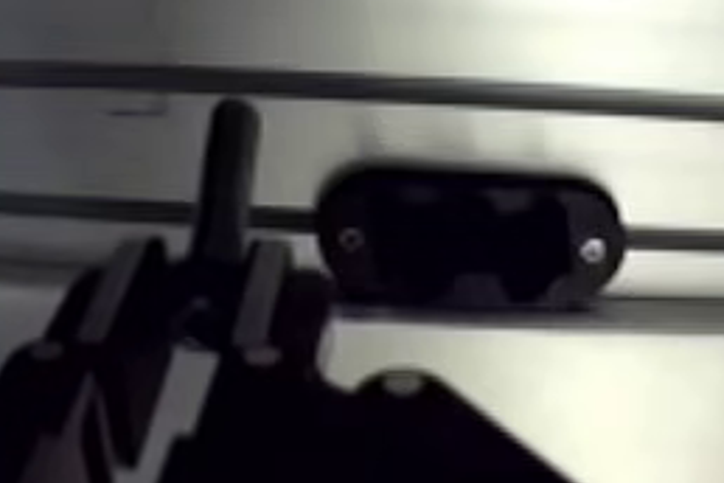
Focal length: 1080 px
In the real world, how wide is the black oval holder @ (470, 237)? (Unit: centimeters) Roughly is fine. 5cm
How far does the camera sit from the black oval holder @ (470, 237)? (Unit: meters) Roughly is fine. 0.35m
